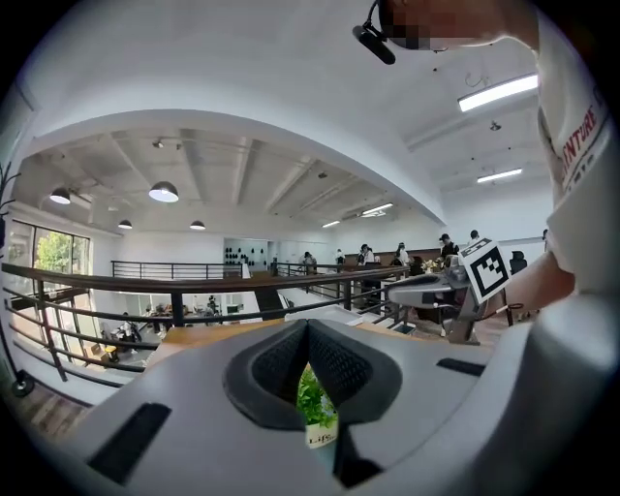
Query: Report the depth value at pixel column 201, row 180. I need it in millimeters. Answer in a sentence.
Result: From the lens, pixel column 201, row 180 is about 3808 millimeters away.
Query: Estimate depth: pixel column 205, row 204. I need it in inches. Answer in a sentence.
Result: The distance from the camera to pixel column 205, row 204 is 199.2 inches.
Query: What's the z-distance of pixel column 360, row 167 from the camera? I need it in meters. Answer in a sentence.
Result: The range from the camera to pixel column 360, row 167 is 1.443 meters.
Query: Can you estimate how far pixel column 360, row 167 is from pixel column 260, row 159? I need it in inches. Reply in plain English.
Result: Straight-line distance, pixel column 260, row 159 to pixel column 360, row 167: 119.0 inches.
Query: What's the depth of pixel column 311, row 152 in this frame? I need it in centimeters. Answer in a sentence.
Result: Pixel column 311, row 152 lies at roughly 124.4 centimeters from the camera.
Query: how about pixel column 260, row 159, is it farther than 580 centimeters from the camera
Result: no
